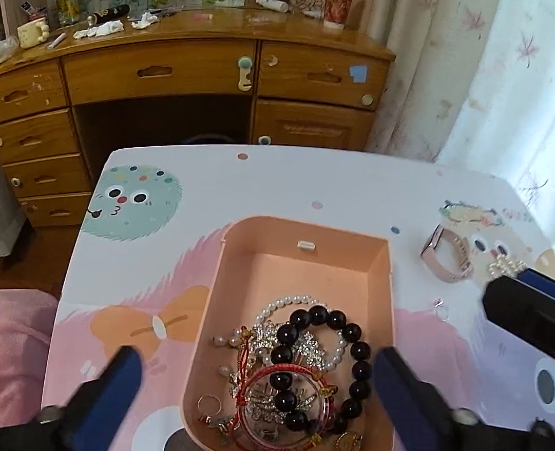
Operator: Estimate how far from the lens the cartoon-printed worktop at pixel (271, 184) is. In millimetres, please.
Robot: 350mm.
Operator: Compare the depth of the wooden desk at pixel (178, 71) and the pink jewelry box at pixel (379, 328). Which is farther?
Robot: The wooden desk.
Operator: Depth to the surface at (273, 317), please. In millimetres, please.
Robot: 238mm.
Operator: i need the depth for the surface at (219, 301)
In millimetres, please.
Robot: 212mm.
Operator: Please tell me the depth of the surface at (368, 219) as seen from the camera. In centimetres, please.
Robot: 33.3cm.
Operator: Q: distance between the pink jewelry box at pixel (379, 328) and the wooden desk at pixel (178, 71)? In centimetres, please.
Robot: 71.0cm.
